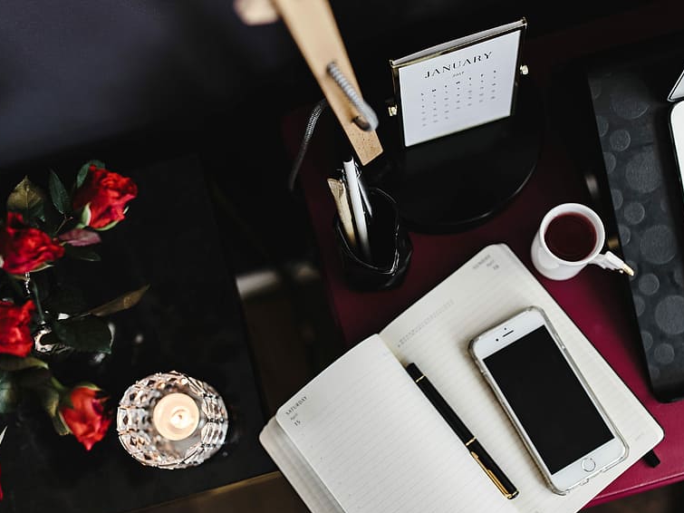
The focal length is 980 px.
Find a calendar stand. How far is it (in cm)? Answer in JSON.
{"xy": [461, 168], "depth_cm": 83.8}
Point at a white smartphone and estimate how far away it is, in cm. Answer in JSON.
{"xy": [547, 400], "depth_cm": 80.5}
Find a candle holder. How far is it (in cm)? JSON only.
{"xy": [171, 421], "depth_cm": 85.0}
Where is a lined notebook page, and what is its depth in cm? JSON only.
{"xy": [476, 400], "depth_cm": 81.7}
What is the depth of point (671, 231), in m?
0.790
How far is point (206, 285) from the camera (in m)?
0.895
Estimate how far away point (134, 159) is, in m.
0.943
